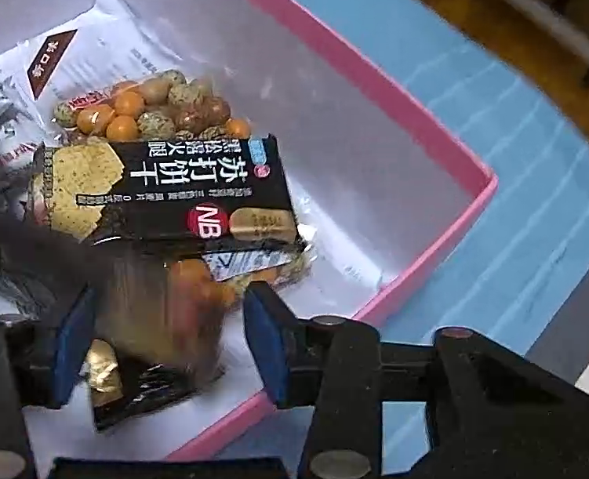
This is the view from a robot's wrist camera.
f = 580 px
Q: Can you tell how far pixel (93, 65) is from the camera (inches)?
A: I'd estimate 13.2 in.
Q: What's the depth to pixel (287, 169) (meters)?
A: Maybe 0.305 m.
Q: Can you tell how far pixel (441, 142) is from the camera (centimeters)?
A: It's 21.2 cm away.
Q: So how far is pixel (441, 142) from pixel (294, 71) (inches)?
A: About 3.2 in.
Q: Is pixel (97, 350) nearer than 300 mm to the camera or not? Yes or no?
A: yes
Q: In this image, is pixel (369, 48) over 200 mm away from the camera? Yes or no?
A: yes
